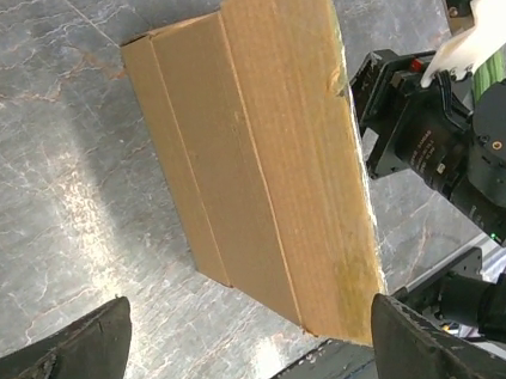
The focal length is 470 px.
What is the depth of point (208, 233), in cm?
33.1
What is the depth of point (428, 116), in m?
0.318
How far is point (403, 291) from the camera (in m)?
0.580
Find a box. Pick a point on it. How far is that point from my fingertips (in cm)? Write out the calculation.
Where the fingertips would meet: pixel (248, 306), depth ≈ 14.9 cm
Box: pixel (242, 87), depth ≈ 22.0 cm
Ahead = object depth − fingertip depth = 22.0 − 14.9 = 7.1 cm
Right of the fingertips ≈ -0.4 cm
Down from the fingertips ≈ -9.3 cm
Total distance = √(ahead² + right² + down²) = √(7.1² + (-0.4)² + (-9.3)²) = 11.7 cm
